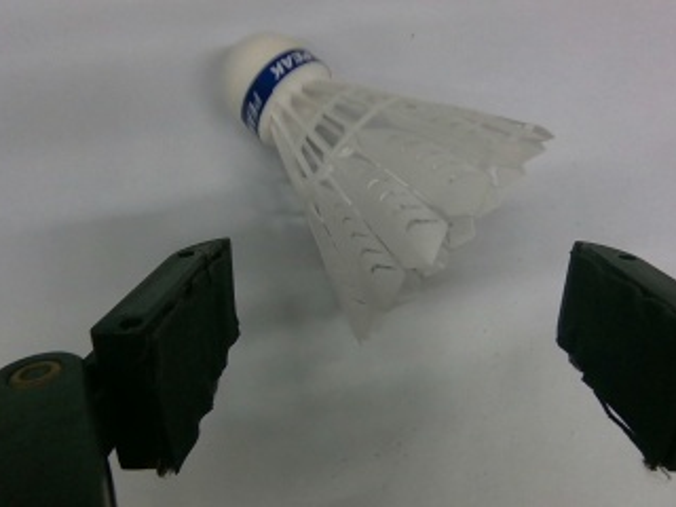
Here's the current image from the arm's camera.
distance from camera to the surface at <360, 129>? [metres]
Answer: 0.100 metres
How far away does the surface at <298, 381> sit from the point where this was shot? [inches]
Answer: 5.2 inches
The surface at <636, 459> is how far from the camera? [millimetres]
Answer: 142 millimetres
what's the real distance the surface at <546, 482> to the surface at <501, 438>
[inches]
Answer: 0.8 inches
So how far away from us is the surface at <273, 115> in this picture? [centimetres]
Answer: 11.1 centimetres
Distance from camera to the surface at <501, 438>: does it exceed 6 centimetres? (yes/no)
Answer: Yes
